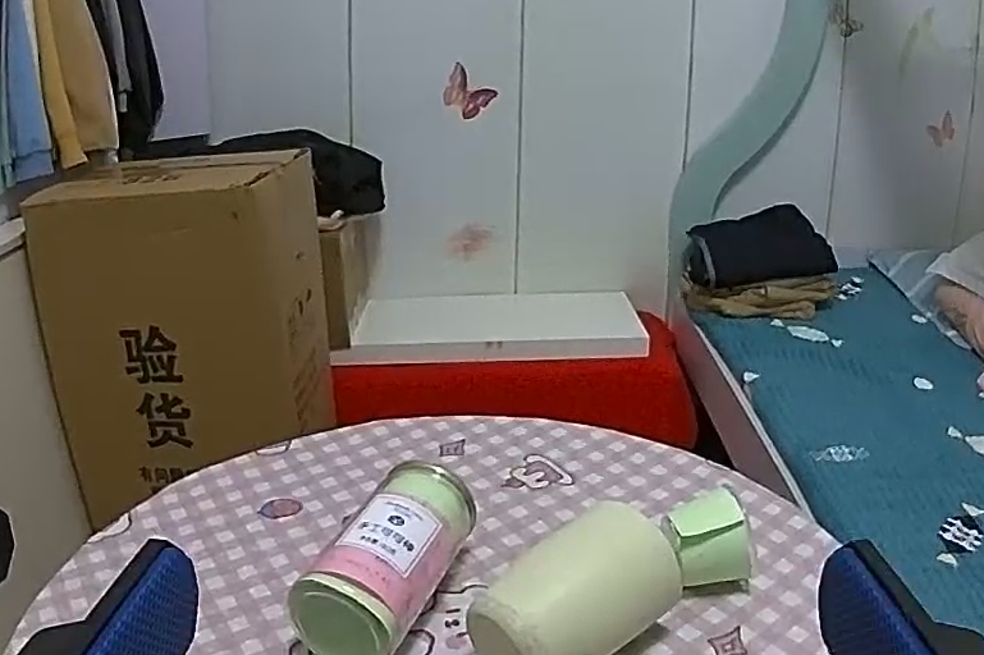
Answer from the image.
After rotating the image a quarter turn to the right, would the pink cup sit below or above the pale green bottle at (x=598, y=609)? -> above
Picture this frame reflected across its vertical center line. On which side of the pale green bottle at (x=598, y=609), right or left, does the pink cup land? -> right
